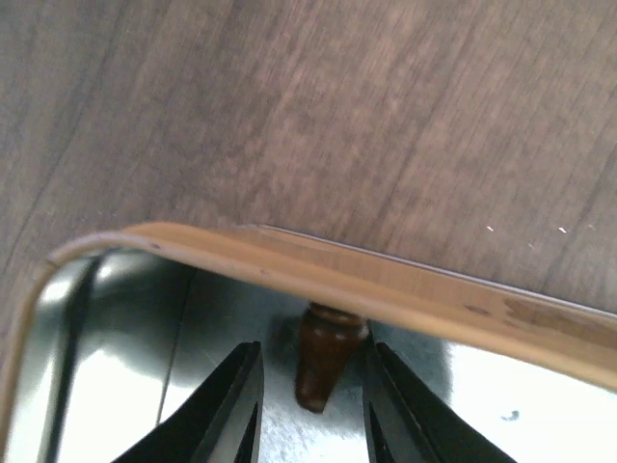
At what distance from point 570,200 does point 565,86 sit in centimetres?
2.8

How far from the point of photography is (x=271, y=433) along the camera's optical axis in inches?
4.24

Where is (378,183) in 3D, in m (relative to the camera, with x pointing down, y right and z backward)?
(-0.013, 0.019, -0.101)

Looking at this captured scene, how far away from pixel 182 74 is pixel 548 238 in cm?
11.1

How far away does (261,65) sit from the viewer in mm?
108

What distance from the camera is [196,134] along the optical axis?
11.3cm

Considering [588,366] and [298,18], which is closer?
[588,366]

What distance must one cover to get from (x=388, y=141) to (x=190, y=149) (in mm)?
59

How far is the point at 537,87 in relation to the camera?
9.1cm

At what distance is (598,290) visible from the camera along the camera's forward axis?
8.9 centimetres

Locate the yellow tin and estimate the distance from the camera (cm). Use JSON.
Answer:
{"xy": [289, 260], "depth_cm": 5.6}

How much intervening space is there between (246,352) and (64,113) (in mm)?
102

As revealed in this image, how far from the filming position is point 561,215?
9.1cm

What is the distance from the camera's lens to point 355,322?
86mm

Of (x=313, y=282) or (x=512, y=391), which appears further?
(x=512, y=391)

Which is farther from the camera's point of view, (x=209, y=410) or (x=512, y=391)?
(x=512, y=391)

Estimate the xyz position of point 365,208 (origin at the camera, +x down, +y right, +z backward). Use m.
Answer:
(-0.006, 0.016, -0.101)

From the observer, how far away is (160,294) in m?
0.11
